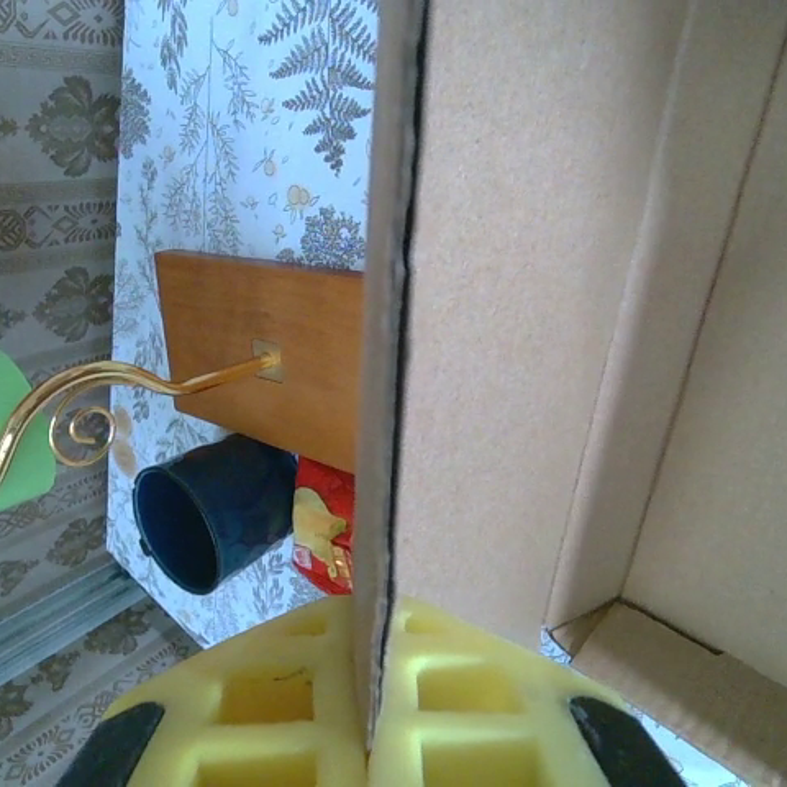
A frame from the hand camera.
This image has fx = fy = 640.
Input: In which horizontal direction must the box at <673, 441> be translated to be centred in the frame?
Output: Left
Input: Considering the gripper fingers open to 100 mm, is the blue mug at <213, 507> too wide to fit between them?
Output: No
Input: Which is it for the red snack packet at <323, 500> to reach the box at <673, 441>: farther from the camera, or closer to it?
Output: Closer
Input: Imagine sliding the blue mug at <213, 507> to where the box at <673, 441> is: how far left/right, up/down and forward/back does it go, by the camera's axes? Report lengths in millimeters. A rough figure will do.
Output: 216 mm to the right, then 48 mm up, then 120 mm back
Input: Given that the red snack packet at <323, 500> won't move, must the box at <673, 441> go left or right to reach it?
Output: Left
